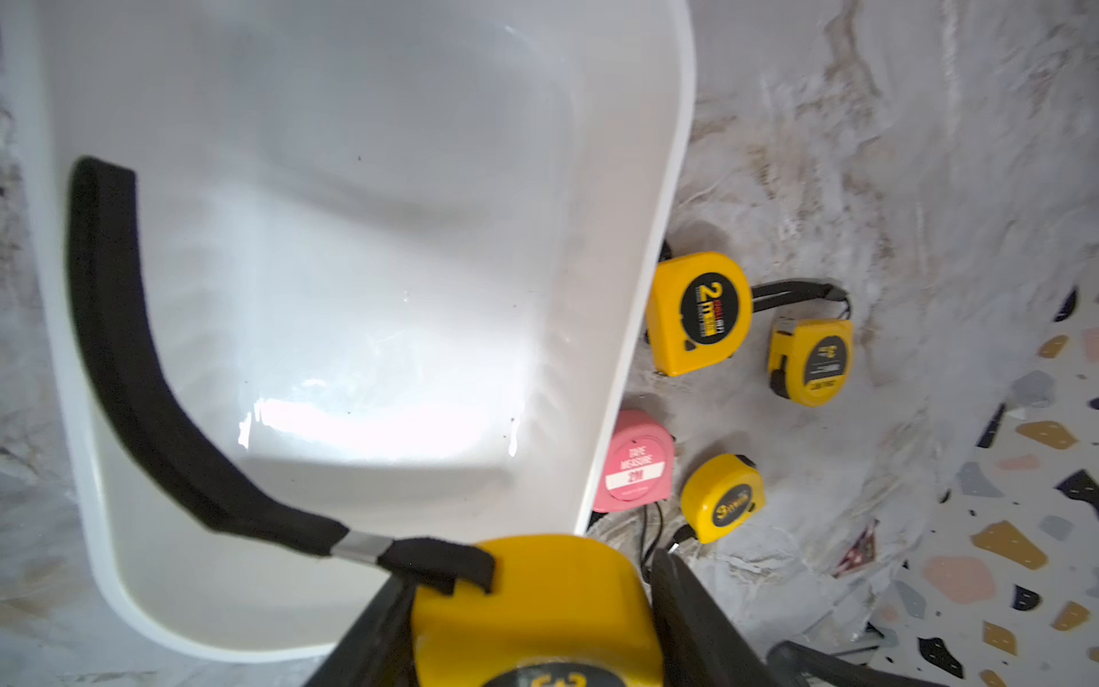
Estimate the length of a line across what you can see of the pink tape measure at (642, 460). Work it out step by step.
Real span ≈ 5.7 cm
Edge pixels: (629, 509), (654, 419)
Apparent span = √((654 − 629)² + (509 − 419)²) = 93 px
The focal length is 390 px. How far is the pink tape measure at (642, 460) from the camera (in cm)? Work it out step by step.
Distance = focal length × real span ÷ apparent span = 390 × 5.7 ÷ 93 = 23.9 cm
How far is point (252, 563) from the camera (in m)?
0.160
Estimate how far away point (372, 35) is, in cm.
14.2
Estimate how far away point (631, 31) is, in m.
0.121
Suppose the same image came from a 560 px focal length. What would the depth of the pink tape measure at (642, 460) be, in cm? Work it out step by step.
Distance = focal length × real span ÷ apparent span = 560 × 5.7 ÷ 93 = 34.3 cm
